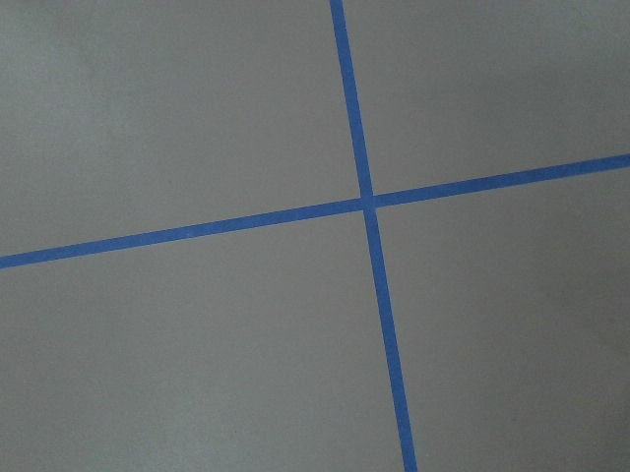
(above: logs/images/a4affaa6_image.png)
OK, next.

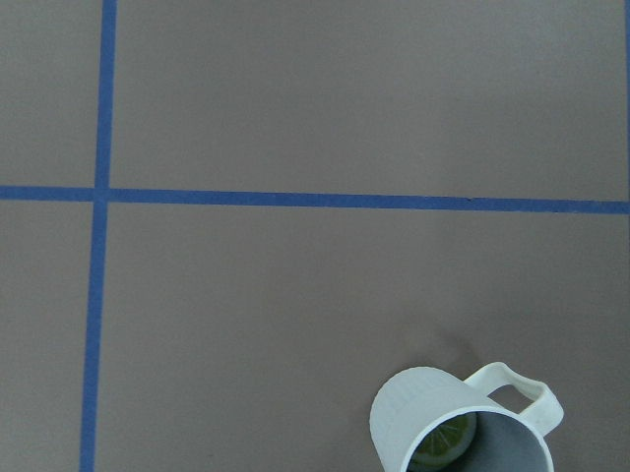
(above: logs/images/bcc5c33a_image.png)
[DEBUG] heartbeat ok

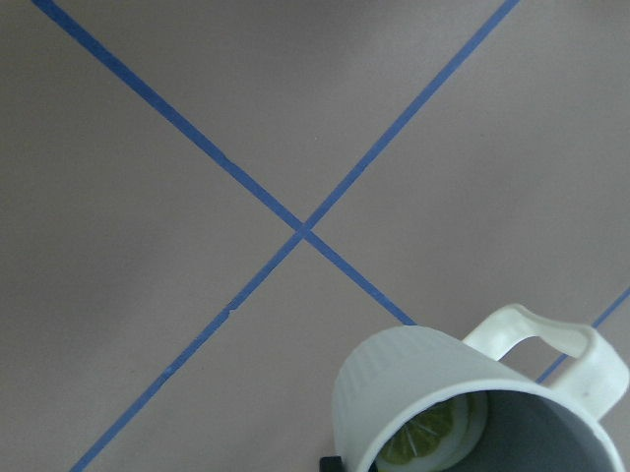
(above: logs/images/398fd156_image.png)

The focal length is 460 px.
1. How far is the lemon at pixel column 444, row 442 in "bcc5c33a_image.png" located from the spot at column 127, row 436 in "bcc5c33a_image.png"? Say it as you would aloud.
Twenty-one centimetres
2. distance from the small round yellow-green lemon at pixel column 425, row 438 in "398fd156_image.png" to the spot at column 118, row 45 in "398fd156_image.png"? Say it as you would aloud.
Thirty-three centimetres
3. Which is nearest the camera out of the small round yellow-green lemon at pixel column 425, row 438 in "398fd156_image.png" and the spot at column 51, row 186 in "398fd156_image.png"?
The small round yellow-green lemon at pixel column 425, row 438 in "398fd156_image.png"
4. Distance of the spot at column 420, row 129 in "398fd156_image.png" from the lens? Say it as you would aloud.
Forty-two centimetres
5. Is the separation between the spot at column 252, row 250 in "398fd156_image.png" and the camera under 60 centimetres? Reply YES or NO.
YES
